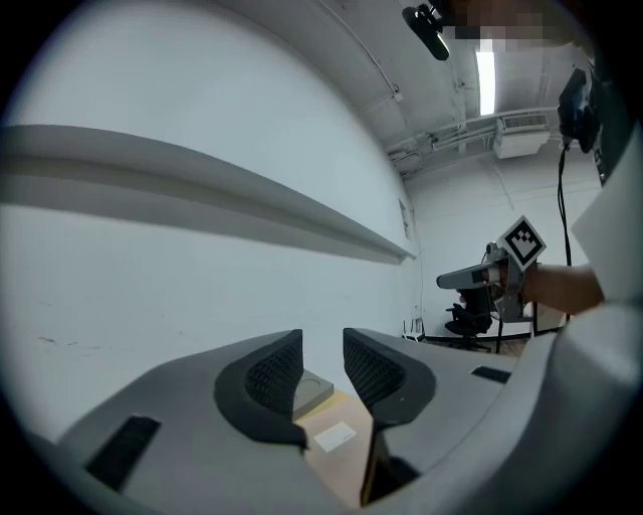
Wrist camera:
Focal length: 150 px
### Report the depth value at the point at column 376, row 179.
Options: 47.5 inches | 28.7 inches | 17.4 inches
47.5 inches

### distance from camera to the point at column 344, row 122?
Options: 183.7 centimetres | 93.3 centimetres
93.3 centimetres

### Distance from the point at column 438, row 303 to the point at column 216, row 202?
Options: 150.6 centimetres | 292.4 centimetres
292.4 centimetres

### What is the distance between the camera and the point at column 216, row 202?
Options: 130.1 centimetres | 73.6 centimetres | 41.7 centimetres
41.7 centimetres

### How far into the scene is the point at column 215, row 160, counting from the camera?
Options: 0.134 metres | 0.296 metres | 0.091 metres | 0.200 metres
0.296 metres

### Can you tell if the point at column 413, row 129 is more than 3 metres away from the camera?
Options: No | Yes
No

